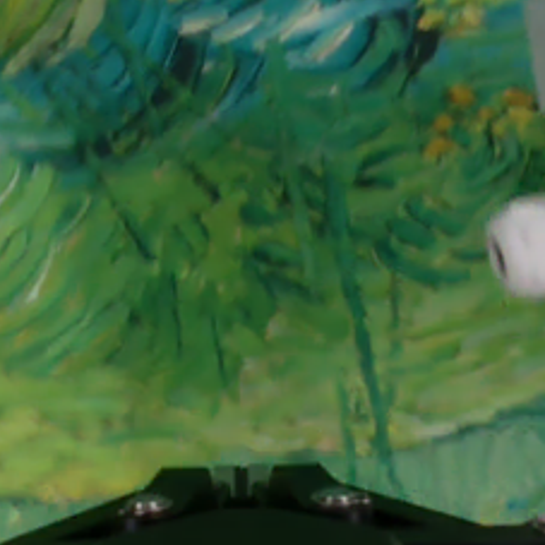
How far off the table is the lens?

460 mm

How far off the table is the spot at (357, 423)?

0 mm

